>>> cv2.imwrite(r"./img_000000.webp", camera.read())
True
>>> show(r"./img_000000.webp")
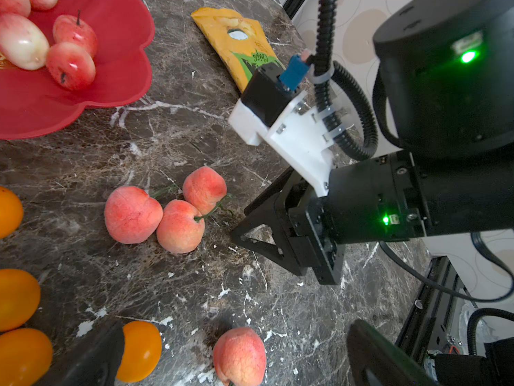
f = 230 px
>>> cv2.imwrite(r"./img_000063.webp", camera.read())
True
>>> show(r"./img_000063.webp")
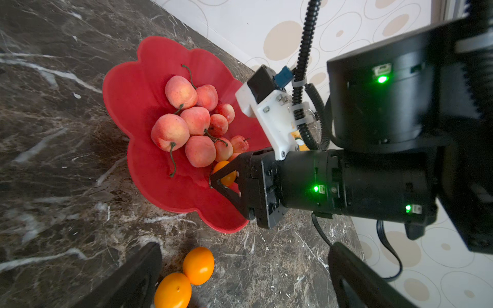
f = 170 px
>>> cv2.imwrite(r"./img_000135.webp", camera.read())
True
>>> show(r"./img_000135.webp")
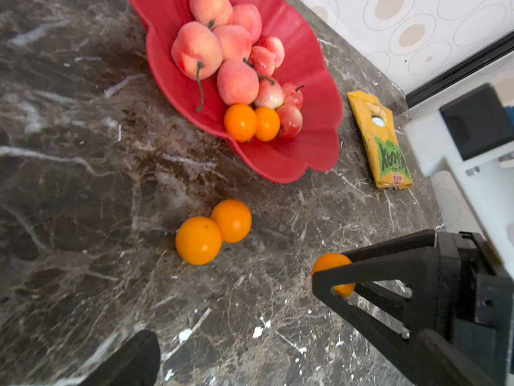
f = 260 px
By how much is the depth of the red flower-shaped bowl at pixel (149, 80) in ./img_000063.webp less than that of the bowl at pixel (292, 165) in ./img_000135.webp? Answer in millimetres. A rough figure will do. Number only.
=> 50
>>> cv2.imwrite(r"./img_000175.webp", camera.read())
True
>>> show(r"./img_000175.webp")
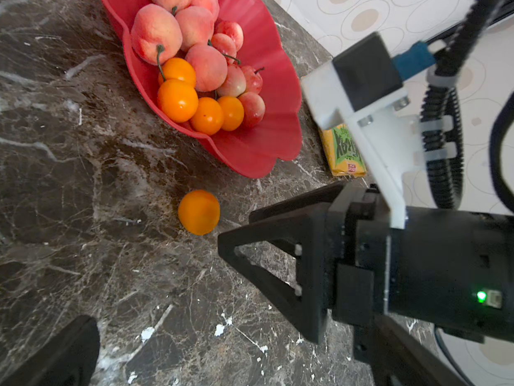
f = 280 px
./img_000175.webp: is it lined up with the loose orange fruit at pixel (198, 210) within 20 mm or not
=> no
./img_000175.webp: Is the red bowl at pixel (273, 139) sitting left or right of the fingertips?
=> right
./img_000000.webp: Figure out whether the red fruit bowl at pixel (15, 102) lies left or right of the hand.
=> left
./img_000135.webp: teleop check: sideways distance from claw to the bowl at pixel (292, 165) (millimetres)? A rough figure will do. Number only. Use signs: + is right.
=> 7
